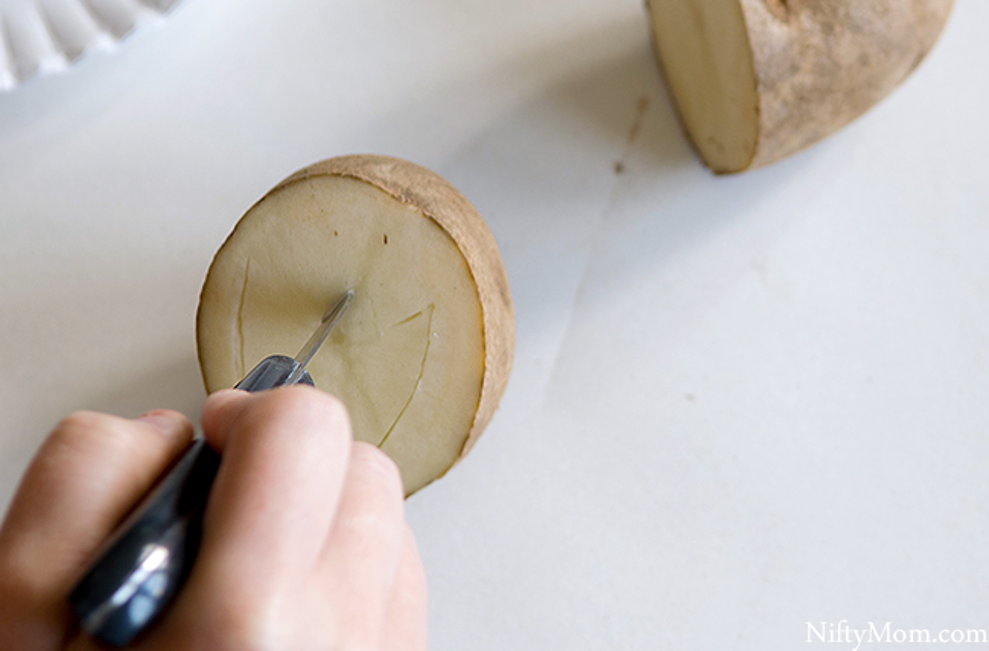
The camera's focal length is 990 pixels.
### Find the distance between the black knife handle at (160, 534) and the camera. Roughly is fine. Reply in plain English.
That's 22 centimeters.

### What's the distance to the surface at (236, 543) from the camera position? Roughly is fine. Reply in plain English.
About 22 centimeters from the camera.

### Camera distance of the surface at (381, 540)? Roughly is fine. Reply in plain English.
The camera is 25 centimeters from the surface at (381, 540).

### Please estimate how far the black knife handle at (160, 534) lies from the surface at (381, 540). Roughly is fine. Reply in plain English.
It comes to 5 centimeters.

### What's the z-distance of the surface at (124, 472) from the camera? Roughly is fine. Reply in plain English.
Close to 24 centimeters.

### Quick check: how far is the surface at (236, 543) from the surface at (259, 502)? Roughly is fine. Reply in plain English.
approx 1 centimeter

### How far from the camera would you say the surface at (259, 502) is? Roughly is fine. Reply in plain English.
Roughly 23 centimeters.

